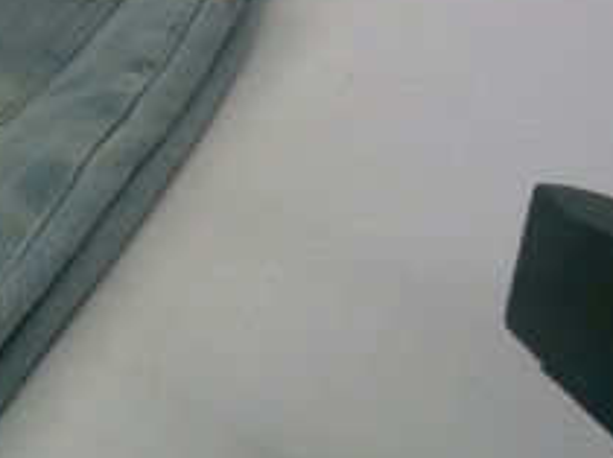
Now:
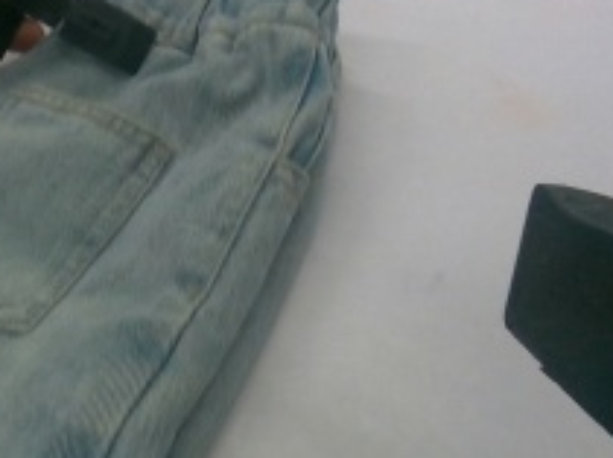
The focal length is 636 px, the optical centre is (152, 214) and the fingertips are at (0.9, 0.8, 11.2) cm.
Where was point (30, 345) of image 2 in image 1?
[5, 132]
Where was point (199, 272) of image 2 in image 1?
[150, 60]
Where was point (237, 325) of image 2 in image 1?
[186, 97]
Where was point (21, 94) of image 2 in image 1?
out of view
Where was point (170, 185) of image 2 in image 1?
[125, 12]
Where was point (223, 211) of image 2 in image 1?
[171, 16]
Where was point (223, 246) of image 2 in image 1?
[170, 41]
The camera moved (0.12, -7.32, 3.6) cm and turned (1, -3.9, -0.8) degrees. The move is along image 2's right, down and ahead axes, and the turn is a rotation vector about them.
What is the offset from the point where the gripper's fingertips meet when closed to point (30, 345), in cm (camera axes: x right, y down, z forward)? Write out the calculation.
In image 1: (5, 132)
Lens distortion: small
Corrected for the turn = (5, 132) rotated by (-1, 3.9, 0.8) degrees = (51, 143)
Parallax in y = 143 - 345 = -202 px
Pixels from centre = 143 - 214 = -71 px
Depth = (focal length * move down - pixels from centre * move ahead) / parallax = (636 * (-7.32) - (-71) * 3.6) / (-202) = (-4655.52 - (-255.6)) / (-202) = -4399.92 / (-202) = 21.8 cm
Right of the camera = (x - centre x) * depth / focal length = (30 - 152) * 21.8 / 636 = -4.2 cm
Down from the camera = (y - centre y) * depth / focal length = (345 - 214) * 21.8 / 636 = 4.5 cm
Offset = (right, down, depth) - fingertips = (-4.2, 4.5, 21.8) - (0.9, 0.8, 11.2) = (-5.1, 3.7, 10.6) cm
Would the fingertips close on that exact spot? no
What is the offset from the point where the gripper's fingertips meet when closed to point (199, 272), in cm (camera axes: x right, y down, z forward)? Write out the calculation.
In image 1: (150, 60)
Lens distortion: small
Corrected for the turn = (150, 60) rotated by (-1, 3.9, 0.8) degrees = (195, 72)
Parallax in y = 72 - 272 = -200 px
Pixels from centre = 72 - 214 = -142 px
Depth = (focal length * move down - pixels from centre * move ahead) / parallax = (636 * (-7.32) - (-142) * 3.6) / (-200) = (-4655.52 - (-511.2)) / (-200) = -4144.32 / (-200) = 20.7 cm
Right of the camera = (x - centre x) * depth / focal length = (199 - 152) * 20.7 / 636 = 1.5 cm
Down from the camera = (y - centre y) * depth / focal length = (272 - 214) * 20.7 / 636 = 1.9 cm
Offset = (right, down, depth) - fingertips = (1.5, 1.9, 20.7) - (0.9, 0.8, 11.2) = (0.6, 1.1, 9.5) cm
Would the fingertips close on that exact spot? no
